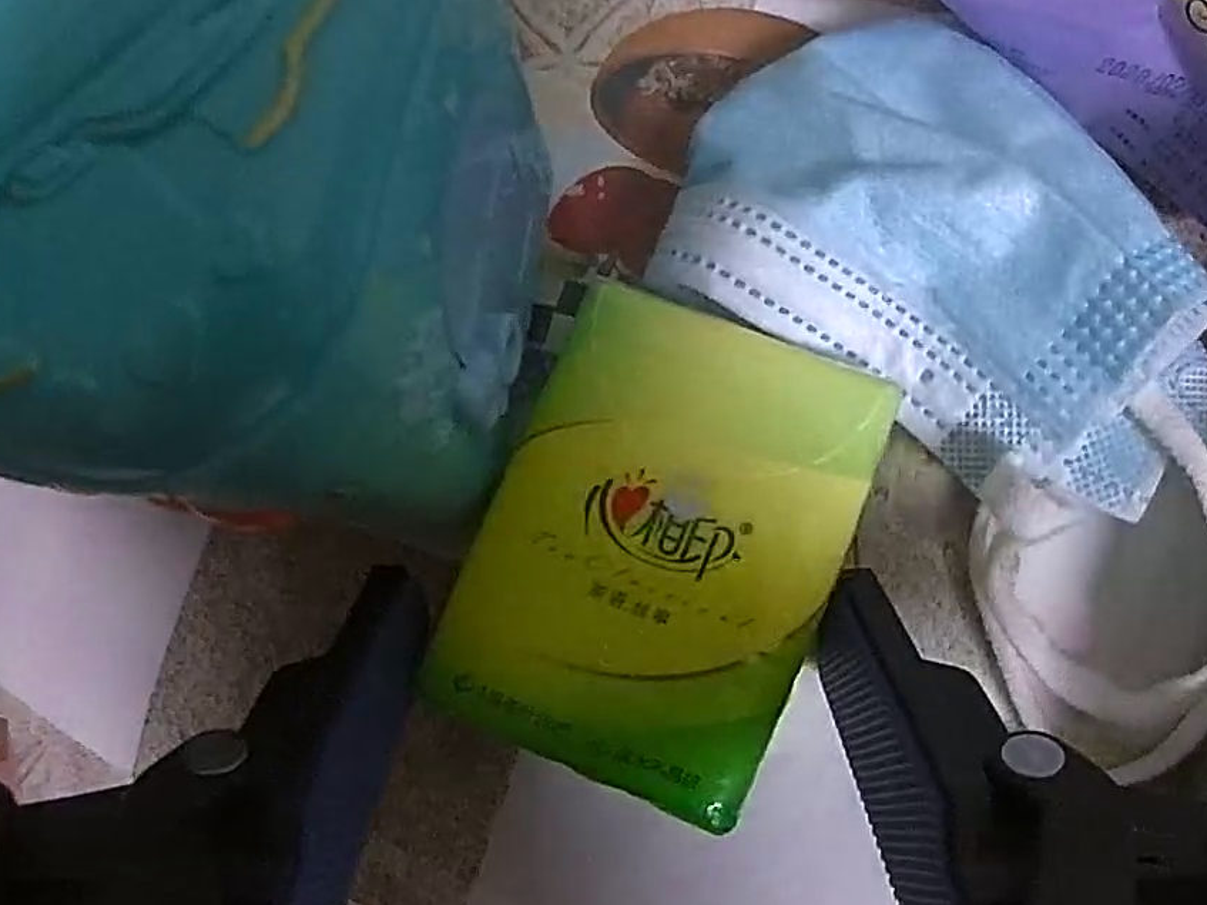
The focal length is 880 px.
To swap the places of the green tissue pack near x=656, y=555 and the purple packet near x=1170, y=84, which way in the image must the green tissue pack near x=656, y=555 move, right or left?
right

If the arms must not cross, with one working from the image's left and the other from its right, which object goes to the left arm, the purple packet near x=1170, y=84 or the green tissue pack near x=656, y=555?
the green tissue pack

Looking from the bottom of the picture upward, is the purple packet near x=1170, y=84 seen later than the green tissue pack near x=656, y=555?
yes

